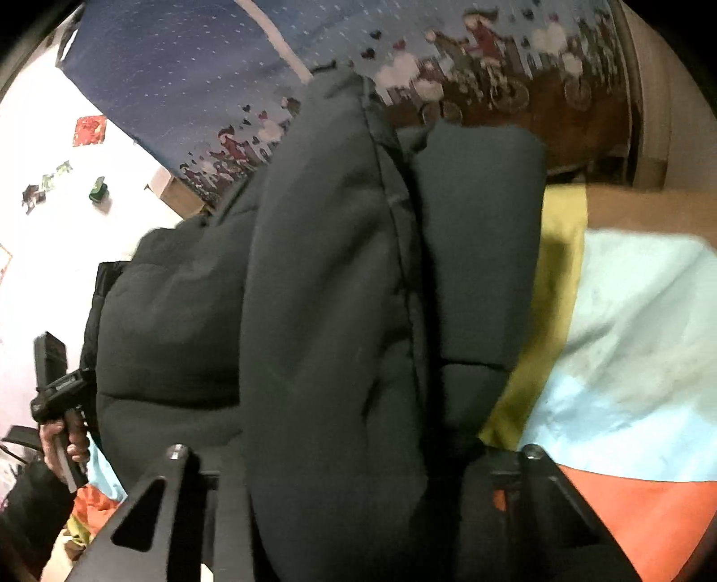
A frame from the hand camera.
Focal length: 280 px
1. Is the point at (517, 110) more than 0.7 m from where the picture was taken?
no
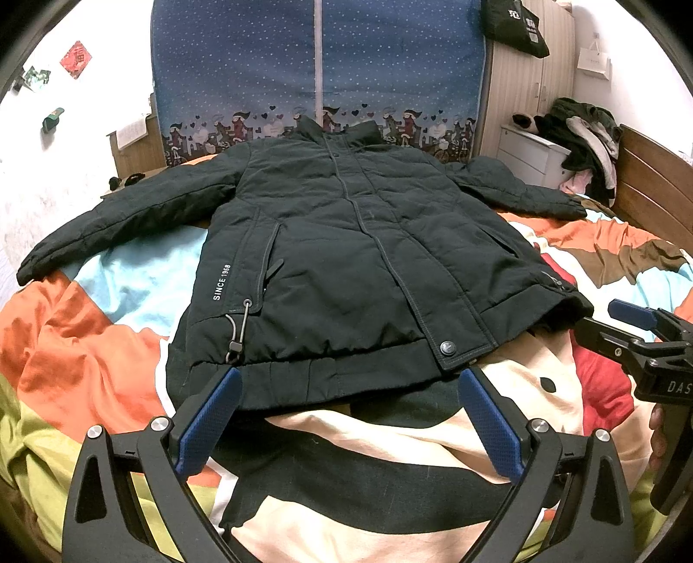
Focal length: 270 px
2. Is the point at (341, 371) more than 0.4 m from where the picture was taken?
no
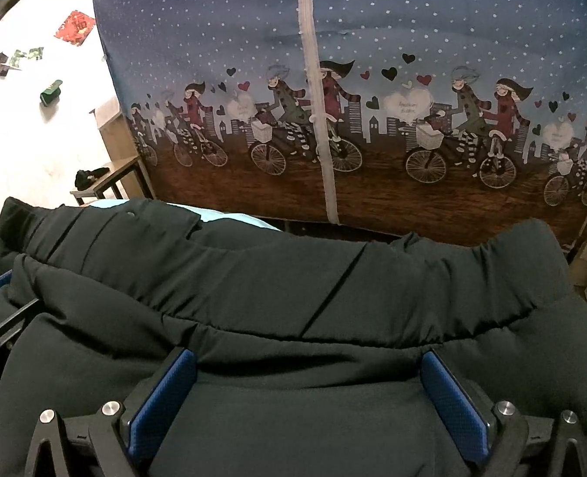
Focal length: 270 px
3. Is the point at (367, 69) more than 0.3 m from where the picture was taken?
yes
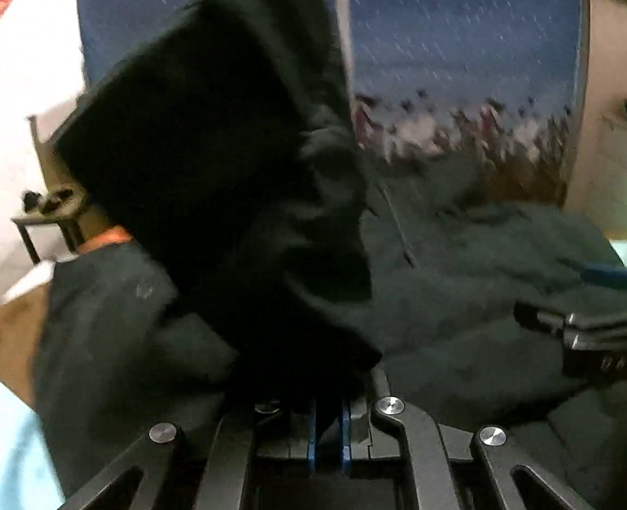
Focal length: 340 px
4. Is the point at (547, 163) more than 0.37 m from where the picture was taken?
yes
